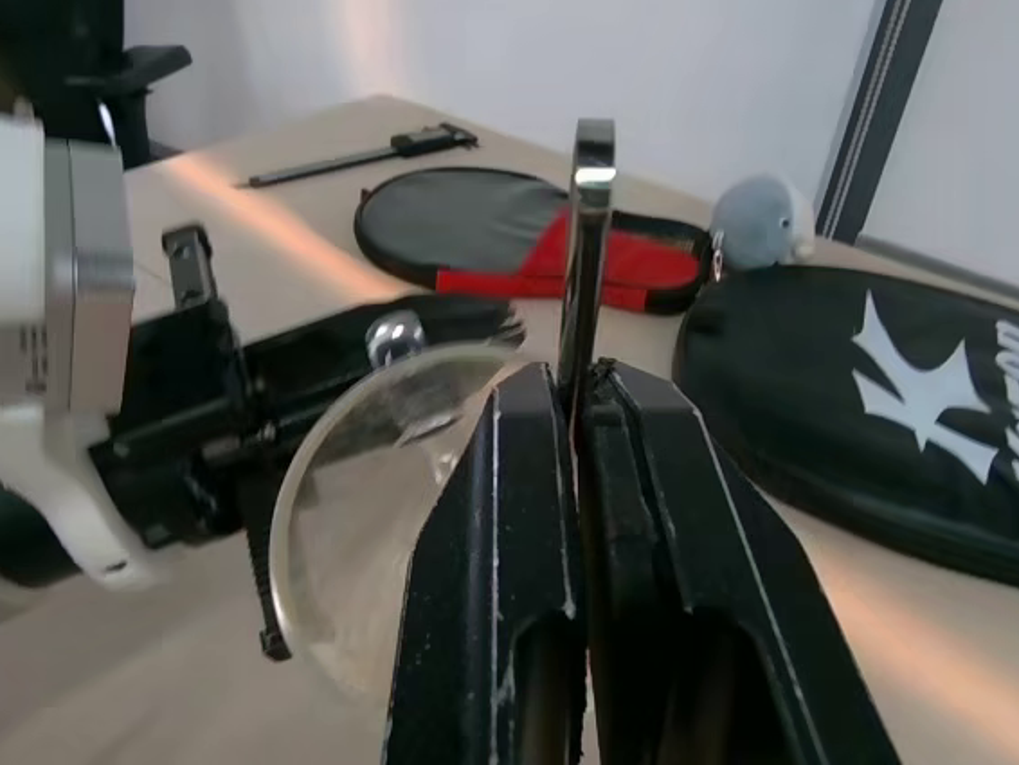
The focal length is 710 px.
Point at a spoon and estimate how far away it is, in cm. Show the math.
Pixel: (589, 243)
Edges: (573, 413), (597, 119)
Span in pixels = √((597 − 573)² + (413 − 119)²) = 295 px
True span ≈ 3.3 cm
Depth = focal length × true span ÷ span in pixels = 710 × 3.3 ÷ 295 = 7.9 cm
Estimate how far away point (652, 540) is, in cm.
6.2
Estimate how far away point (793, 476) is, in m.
0.347
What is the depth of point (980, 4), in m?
0.613
